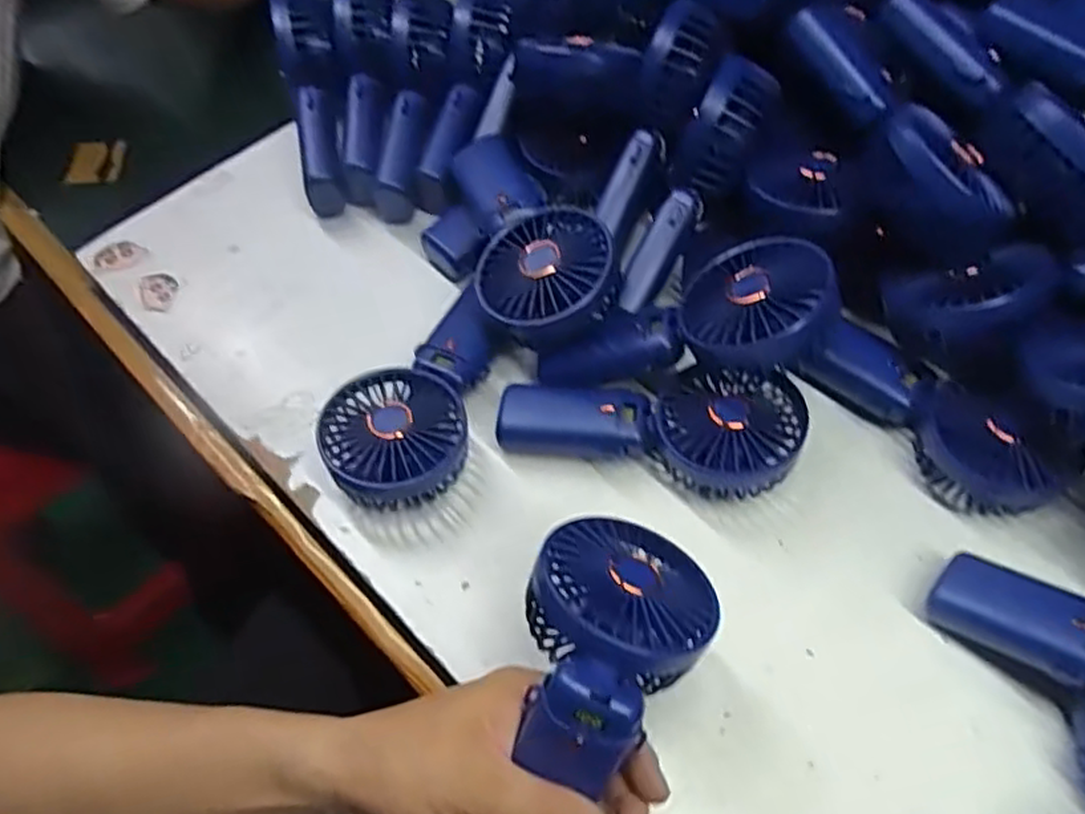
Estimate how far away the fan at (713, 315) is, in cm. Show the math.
Edge pixels: (539, 358), (836, 315)
Real span ~ 17.9 cm
Apparent span = sqrt((836 - 539)**2 + (358 - 315)**2) = 300 px
Focal length ~ 770 px
Depth = focal length * real span / apparent span = 770 * 17.9 / 300 = 45.9 cm
